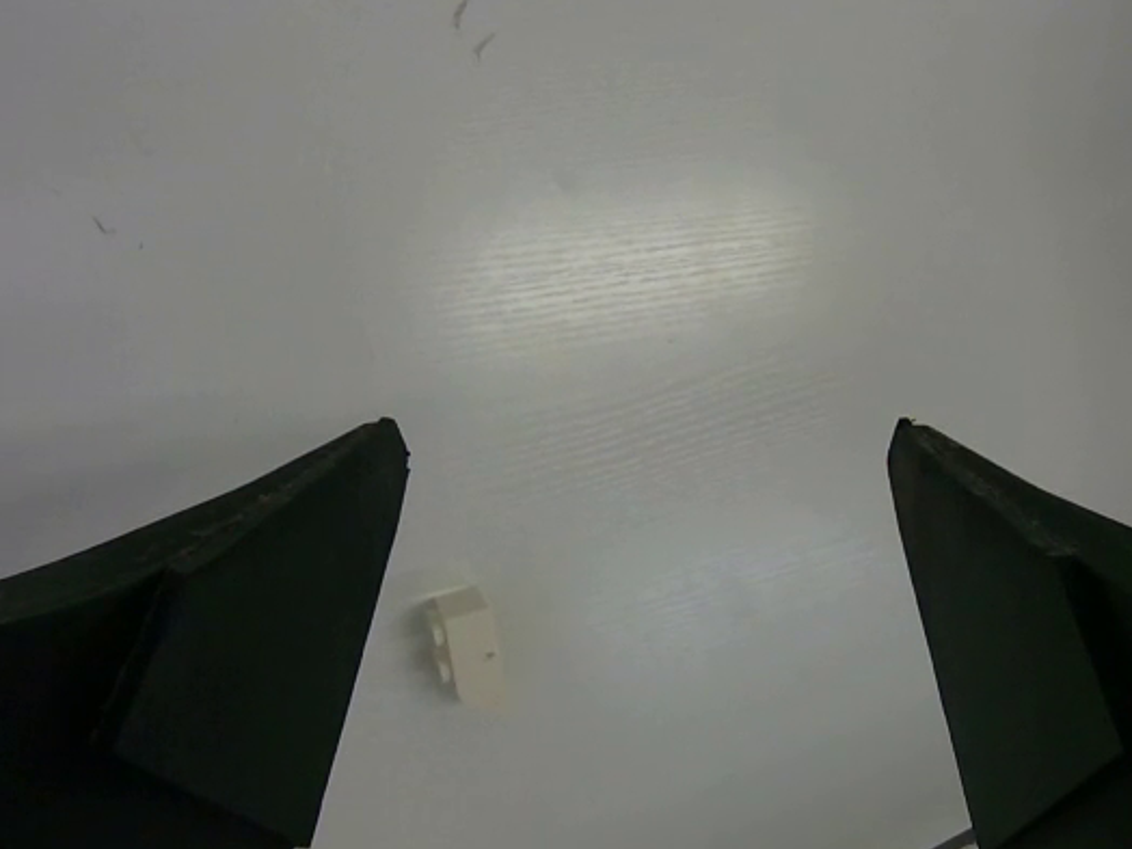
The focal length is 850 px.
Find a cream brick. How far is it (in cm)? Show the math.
Pixel: (463, 644)
Edge pixels: (445, 591), (478, 705)
Size in the image = sqrt((478 - 445)^2 + (705 - 591)^2) = 119 px
Actual size: about 5.0 cm
Distance = focal length * actual size / size in the image = 850 * 5.0 / 119 = 35.7 cm
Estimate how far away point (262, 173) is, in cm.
34.0
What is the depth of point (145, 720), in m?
0.078
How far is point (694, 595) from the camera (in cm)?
42.1
